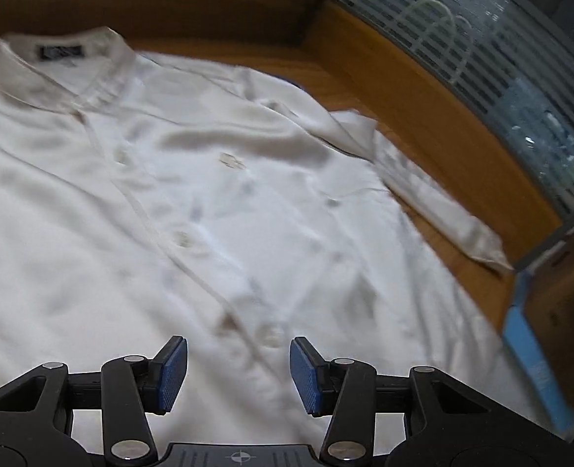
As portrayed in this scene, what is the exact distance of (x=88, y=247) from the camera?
200 mm

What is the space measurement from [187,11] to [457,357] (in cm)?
52.3

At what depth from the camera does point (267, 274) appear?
0.26m

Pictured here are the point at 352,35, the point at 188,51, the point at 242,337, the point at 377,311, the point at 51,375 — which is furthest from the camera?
the point at 352,35

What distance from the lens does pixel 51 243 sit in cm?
18.8

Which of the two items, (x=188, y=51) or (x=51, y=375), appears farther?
(x=188, y=51)

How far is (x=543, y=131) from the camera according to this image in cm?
43.6

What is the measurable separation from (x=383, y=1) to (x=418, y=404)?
0.60m

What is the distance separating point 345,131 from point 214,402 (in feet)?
1.05

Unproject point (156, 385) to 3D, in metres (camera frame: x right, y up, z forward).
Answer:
(-0.034, -0.040, 0.087)

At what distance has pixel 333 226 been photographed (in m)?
0.33

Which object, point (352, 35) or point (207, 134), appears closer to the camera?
point (207, 134)

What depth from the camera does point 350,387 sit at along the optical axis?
8.4cm

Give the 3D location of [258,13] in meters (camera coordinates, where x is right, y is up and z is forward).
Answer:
(-0.035, 0.349, 0.508)

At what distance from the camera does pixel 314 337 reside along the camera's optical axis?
247mm

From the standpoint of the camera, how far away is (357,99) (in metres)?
0.59

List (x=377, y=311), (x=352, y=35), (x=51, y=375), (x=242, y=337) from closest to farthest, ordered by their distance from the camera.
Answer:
(x=51, y=375) < (x=242, y=337) < (x=377, y=311) < (x=352, y=35)

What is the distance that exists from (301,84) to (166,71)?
0.23 m

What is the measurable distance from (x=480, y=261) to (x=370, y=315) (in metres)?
0.26

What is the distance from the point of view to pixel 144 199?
0.803ft

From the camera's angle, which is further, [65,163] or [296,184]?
[296,184]

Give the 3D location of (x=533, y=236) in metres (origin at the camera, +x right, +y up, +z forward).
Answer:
(0.402, -0.001, 0.498)
